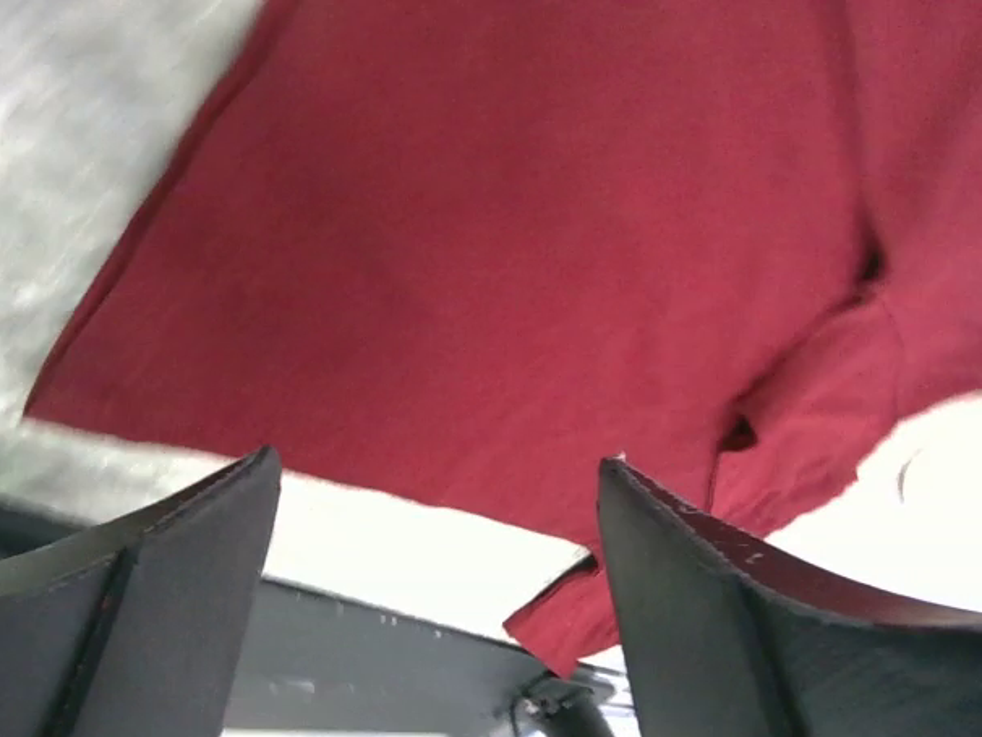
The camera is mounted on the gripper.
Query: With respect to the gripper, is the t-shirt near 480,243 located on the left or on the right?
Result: right
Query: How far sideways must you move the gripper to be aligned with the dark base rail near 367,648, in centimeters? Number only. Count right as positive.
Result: -5.4
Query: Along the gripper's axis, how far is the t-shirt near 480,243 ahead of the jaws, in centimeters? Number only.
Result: 10.6
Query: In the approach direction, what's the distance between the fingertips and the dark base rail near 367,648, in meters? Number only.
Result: 0.046
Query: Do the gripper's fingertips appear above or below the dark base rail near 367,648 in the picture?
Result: above
